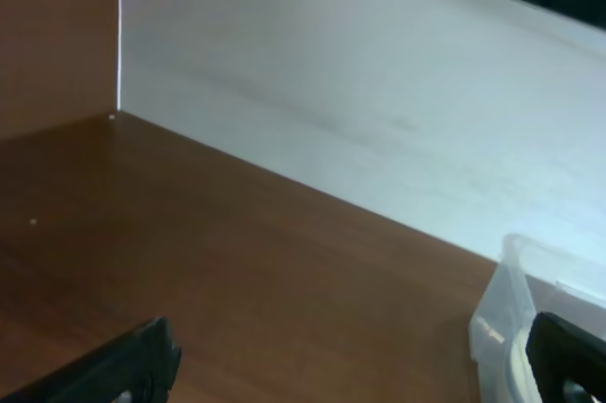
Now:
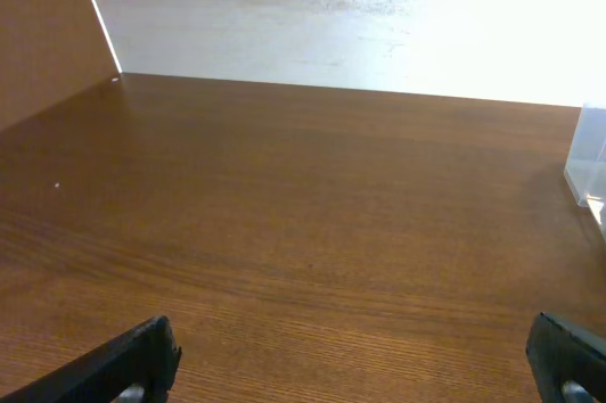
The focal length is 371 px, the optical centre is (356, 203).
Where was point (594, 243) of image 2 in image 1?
[473, 396]
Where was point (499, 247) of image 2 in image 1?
[402, 383]
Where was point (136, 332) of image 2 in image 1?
on the gripper
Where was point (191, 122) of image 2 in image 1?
[174, 186]
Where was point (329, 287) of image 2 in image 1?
[259, 391]
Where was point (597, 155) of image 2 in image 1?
[493, 323]
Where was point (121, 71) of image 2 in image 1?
[119, 108]
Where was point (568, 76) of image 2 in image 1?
[494, 237]
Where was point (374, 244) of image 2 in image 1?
[305, 357]
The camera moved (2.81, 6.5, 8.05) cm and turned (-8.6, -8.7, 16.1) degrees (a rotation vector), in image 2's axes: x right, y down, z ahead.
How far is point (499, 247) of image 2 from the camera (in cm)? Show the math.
Match in image 1: (402, 383)
Lens distortion: small
Corrected for the turn = (402, 383) rotated by (8.6, 8.7, -16.1) degrees = (496, 298)
Disparity in y = 298 - 247 = 51 px
Pixels from centre = 298 - 203 = 95 px
Depth = (focal length × move down - pixels from centre × move ahead) / disparity = (371 × 6.5 - 95 × 8.05) / 51 = (2411.5 - 764.75) / 51 = 1646.75 / 51 = 32.3 cm
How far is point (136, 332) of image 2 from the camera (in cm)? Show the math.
Match in image 1: it moves with the camera, so can't triangulate
Depth ≈ 8.2 cm
